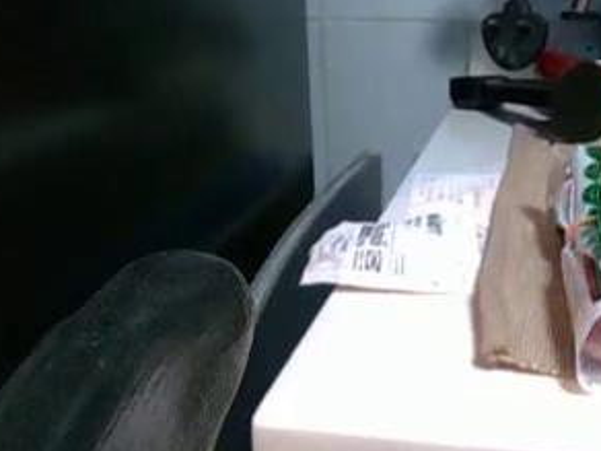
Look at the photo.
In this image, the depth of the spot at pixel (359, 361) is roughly 25.3 centimeters.
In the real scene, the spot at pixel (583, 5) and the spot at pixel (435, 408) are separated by 38.8 centimeters, point to point.
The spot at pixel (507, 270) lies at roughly 28.6 centimeters from the camera.
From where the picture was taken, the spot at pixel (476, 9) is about 72.1 centimeters away.
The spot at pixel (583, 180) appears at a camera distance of 29.6 centimeters.
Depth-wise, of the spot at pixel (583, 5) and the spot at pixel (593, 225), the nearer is the spot at pixel (593, 225).
